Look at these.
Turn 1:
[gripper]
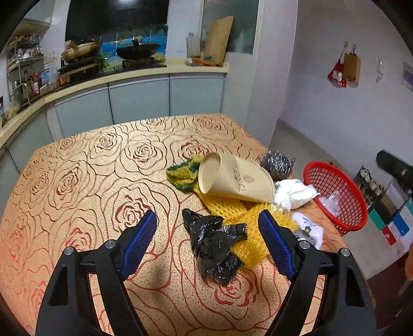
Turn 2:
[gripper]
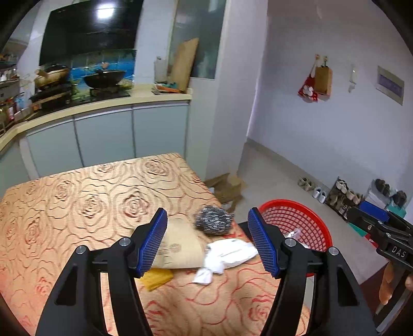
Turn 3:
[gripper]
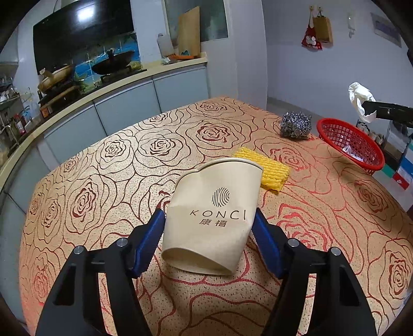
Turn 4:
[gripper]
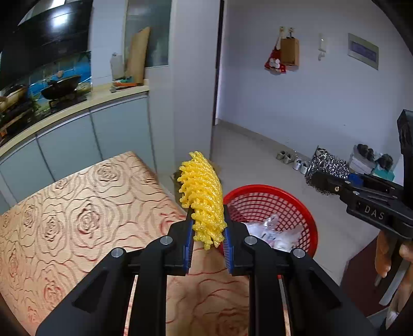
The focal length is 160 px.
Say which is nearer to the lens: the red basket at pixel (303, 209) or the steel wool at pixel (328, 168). The steel wool, I think.
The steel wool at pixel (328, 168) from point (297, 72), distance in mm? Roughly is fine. Roughly 1794 millimetres in a straight line.
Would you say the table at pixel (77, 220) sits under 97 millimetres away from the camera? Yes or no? no
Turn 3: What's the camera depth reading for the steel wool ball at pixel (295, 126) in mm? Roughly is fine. Close to 227 millimetres.
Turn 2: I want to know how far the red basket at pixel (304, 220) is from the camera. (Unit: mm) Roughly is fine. Roughly 346 millimetres.
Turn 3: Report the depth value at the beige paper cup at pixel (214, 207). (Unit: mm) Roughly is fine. Roughly 107 millimetres from the viewpoint.
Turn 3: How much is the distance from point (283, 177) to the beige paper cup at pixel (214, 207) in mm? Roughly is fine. roughly 111 millimetres
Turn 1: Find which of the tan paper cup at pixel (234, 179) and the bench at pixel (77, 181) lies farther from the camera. The bench, I'd say.
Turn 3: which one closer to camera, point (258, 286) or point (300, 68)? Point (258, 286), by the look of it.
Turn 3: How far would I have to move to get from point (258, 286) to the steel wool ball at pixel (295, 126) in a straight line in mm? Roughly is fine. My estimate is 237 millimetres.
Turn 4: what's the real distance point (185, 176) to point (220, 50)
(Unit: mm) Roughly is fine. Close to 2338 millimetres.
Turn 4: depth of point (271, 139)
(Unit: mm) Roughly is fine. Maybe 1926 millimetres.
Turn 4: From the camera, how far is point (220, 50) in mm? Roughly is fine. 1736 millimetres.
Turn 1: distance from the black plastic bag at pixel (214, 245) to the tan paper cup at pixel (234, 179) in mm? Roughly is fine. About 78 millimetres.
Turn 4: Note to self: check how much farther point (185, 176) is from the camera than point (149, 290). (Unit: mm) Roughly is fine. Point (185, 176) is 87 millimetres farther back.
